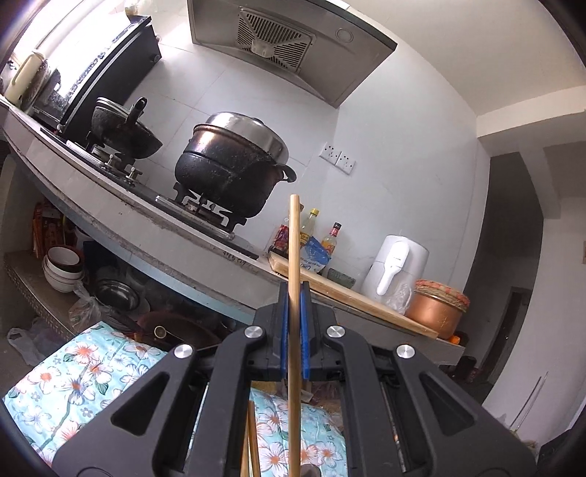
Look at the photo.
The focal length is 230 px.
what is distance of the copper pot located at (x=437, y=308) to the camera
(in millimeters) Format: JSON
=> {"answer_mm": 548}
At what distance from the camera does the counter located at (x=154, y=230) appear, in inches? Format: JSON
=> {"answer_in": 12.2}
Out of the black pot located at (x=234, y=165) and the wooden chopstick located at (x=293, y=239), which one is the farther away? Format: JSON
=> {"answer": "black pot"}
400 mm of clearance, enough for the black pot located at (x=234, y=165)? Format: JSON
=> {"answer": true}
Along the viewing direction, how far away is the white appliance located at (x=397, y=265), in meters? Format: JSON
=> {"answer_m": 0.778}
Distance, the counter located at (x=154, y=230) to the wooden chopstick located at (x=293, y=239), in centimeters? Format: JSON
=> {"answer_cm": 28.0}
